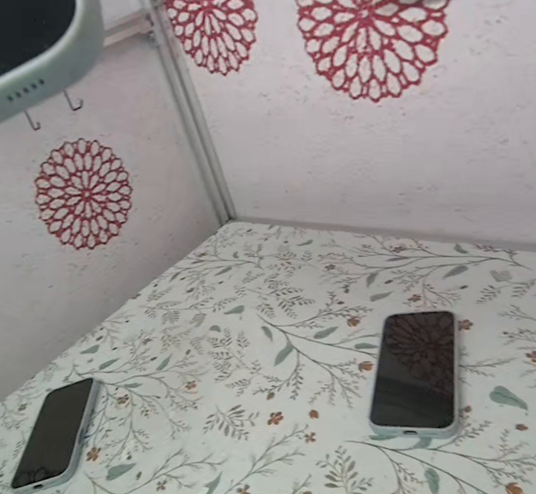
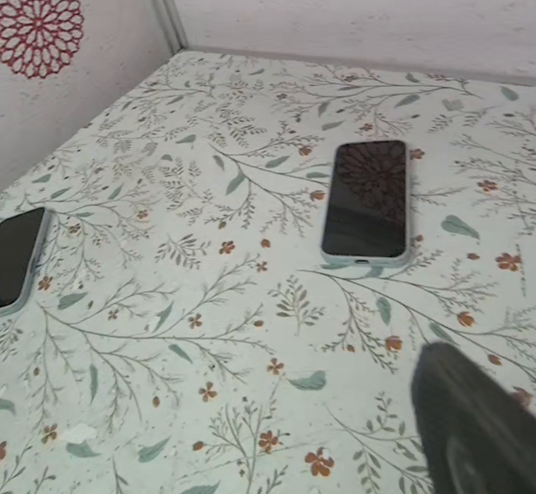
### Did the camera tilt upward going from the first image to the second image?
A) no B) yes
A

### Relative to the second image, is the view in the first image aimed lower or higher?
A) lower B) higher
B

